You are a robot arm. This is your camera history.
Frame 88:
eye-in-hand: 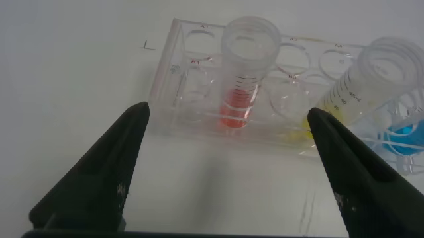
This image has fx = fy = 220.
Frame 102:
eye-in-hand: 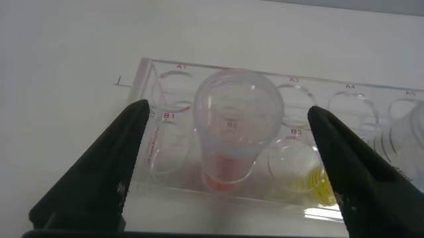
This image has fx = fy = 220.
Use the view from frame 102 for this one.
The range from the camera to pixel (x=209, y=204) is 168 mm.
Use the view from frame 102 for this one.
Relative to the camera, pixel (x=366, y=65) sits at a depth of 235 mm.
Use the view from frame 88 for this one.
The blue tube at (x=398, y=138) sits 181 mm from the camera.
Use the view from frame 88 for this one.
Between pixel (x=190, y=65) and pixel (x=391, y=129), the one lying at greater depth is pixel (x=190, y=65).
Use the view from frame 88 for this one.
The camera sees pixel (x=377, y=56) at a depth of 118 mm.
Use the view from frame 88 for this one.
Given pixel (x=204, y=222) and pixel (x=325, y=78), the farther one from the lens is pixel (x=325, y=78).
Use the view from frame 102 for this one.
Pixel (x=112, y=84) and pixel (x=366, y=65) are 273 mm apart.
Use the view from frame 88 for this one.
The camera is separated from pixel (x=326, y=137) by 101 mm.
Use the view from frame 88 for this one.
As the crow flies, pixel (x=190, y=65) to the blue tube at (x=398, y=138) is 210 mm.
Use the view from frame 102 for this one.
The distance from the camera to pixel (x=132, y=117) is 102 mm.
